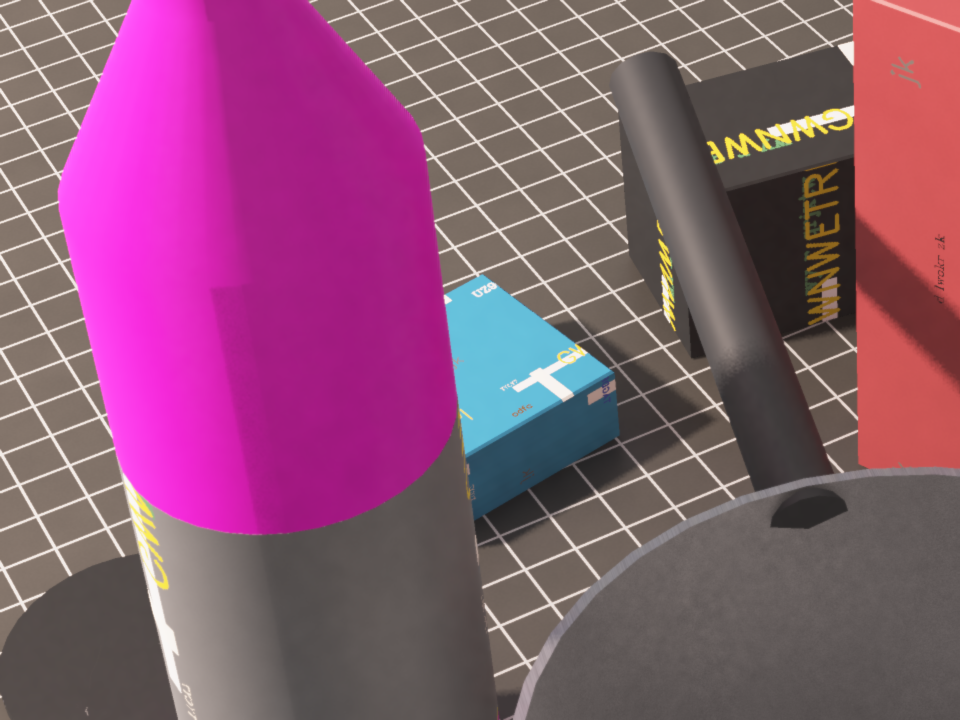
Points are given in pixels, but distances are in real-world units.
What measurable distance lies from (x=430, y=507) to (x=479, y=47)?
1.457 feet

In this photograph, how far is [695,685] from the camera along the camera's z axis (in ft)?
2.552

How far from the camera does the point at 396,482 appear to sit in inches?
27.65

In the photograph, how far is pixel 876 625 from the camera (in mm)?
786

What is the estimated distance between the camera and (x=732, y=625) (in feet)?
2.534

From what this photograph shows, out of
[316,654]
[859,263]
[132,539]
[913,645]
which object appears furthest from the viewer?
[132,539]

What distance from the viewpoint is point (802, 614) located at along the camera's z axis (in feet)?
2.557

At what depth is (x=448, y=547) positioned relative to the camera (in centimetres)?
73.3

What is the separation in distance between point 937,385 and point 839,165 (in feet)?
0.323

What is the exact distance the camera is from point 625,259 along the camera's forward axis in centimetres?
101.9

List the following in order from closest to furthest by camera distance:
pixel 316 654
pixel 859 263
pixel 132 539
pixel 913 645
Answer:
1. pixel 316 654
2. pixel 913 645
3. pixel 859 263
4. pixel 132 539

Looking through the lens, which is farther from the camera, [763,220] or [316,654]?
[763,220]

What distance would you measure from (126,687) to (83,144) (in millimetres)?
256

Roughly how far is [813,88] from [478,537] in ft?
0.641

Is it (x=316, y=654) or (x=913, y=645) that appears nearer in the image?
(x=316, y=654)

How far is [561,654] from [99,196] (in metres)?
0.167

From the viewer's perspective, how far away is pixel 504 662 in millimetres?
873

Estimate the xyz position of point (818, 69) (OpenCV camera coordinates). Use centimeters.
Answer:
(11.6, -9.9, 98.0)

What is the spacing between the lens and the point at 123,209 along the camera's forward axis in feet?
2.143

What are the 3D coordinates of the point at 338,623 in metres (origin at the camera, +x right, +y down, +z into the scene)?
(-0.036, 0.066, 0.719)

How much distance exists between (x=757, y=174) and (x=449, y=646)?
25.3 centimetres

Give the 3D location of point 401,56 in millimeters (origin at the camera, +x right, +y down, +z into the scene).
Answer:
(-31, -120, 1132)
